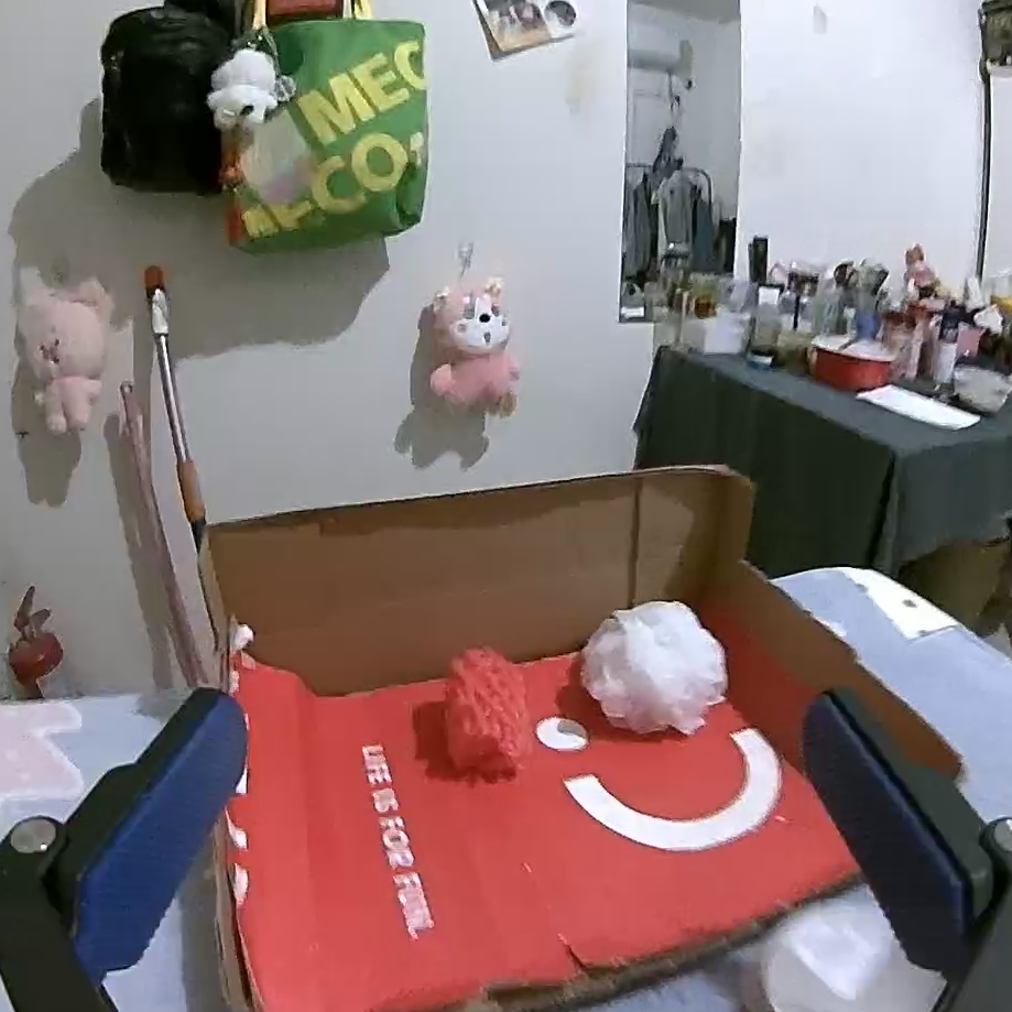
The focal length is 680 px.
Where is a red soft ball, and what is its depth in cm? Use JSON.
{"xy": [487, 692], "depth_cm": 37.5}
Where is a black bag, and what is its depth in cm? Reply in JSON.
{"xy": [163, 140], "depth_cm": 80.1}
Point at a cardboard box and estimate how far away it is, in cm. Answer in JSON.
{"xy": [352, 598], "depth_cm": 41.6}
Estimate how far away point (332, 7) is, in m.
0.840
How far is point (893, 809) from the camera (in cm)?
7.5
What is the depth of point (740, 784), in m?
0.367
